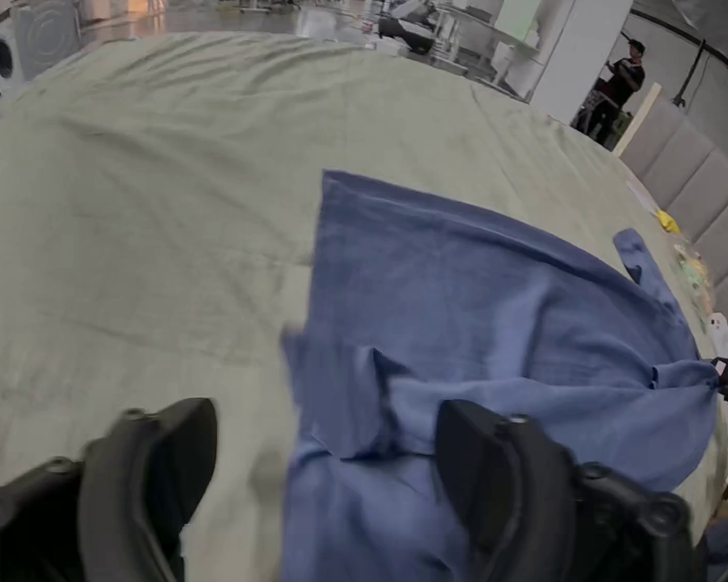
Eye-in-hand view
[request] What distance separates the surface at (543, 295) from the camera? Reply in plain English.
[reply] About 8 inches.
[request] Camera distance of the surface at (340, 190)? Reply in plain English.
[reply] Somewhere near 9 inches.
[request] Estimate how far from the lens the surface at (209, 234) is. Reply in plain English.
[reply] The camera is 7 inches from the surface at (209, 234).
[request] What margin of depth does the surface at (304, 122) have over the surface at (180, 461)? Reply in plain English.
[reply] 8 inches more distance.
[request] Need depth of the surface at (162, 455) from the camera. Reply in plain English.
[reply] Somewhere near 2 inches.
